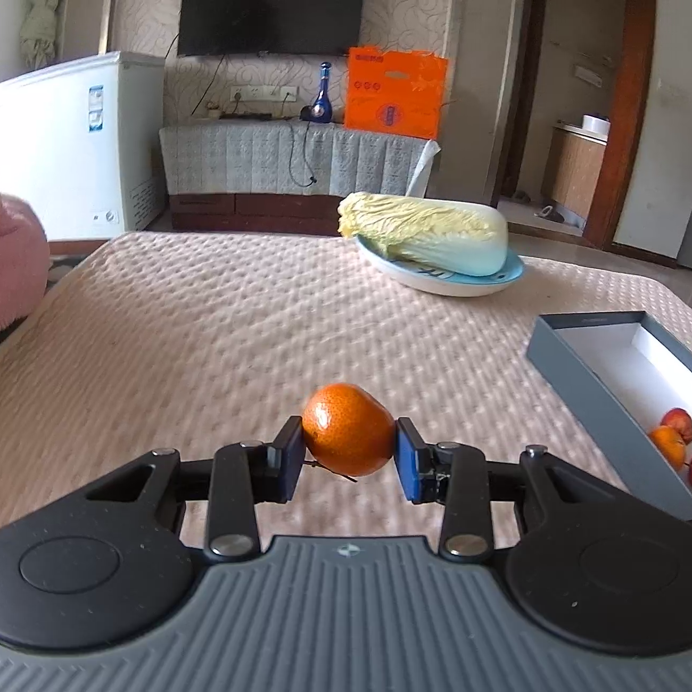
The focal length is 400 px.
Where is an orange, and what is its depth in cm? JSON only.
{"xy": [349, 433], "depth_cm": 13.2}
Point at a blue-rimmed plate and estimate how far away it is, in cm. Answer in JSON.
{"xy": [429, 279], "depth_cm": 37.9}
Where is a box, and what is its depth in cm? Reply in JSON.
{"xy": [397, 90], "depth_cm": 142.2}
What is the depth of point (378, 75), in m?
1.384
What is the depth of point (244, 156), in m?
1.561
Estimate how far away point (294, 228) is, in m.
1.761
